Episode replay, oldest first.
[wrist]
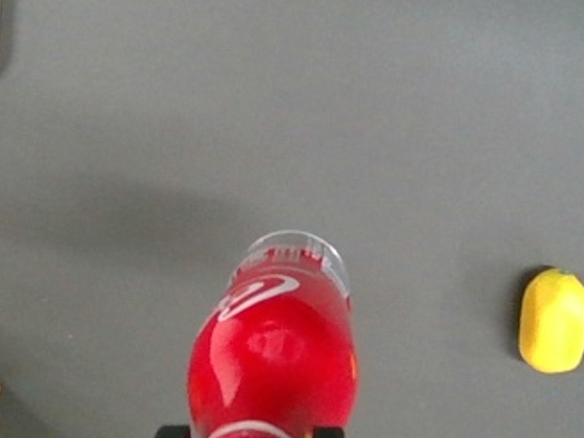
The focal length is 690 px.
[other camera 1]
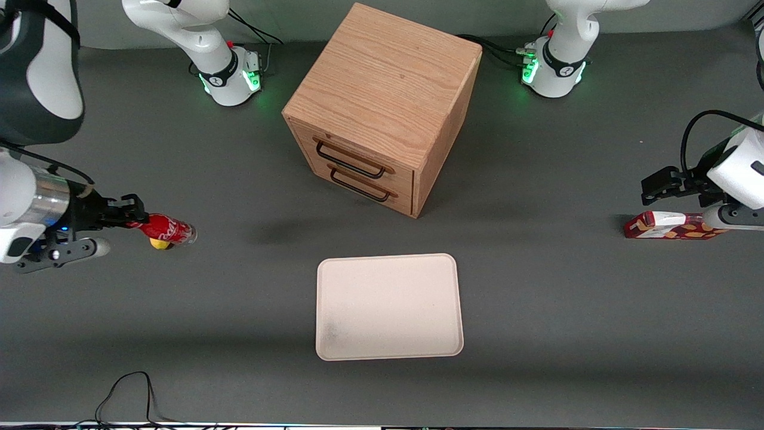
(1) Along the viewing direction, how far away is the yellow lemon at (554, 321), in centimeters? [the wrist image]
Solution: 50
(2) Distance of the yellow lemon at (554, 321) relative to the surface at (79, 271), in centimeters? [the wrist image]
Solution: 38
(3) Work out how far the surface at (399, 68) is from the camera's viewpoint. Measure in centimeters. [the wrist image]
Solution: 50
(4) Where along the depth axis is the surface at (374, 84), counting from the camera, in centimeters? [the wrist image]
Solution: 51
